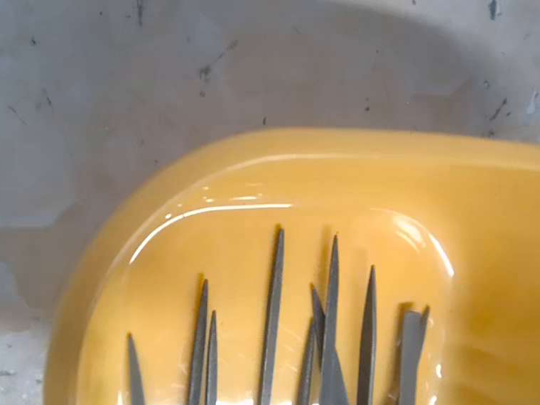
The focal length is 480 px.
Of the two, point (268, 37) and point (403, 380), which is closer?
point (268, 37)

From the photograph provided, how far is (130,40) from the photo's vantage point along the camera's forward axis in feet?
0.494

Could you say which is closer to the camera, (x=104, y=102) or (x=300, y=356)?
(x=104, y=102)

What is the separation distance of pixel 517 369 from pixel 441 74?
107 mm

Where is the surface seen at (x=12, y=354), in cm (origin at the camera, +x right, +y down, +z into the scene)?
(-8.1, 4.5, 14.1)

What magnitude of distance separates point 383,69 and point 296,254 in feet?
0.228

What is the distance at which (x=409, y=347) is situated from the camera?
0.188 m

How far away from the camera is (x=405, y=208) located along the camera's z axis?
18.2 centimetres

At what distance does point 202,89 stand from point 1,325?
0.093 metres

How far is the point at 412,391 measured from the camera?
18.8 cm

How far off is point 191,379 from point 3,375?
5.9 cm

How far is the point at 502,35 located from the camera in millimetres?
199

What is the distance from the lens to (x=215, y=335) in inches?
6.29

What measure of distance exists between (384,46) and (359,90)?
17 millimetres

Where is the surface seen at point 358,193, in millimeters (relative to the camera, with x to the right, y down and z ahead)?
(31, -2, 172)

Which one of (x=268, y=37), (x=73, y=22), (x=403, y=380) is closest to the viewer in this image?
(x=73, y=22)

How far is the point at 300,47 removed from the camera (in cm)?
17.0

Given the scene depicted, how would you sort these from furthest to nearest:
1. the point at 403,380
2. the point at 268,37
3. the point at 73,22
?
the point at 403,380, the point at 268,37, the point at 73,22

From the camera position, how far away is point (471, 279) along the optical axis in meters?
0.193

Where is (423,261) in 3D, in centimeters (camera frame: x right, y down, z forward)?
(6.1, 2.3, 19.0)

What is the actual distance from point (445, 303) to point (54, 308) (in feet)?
0.489

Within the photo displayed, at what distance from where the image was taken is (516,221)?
0.169 m
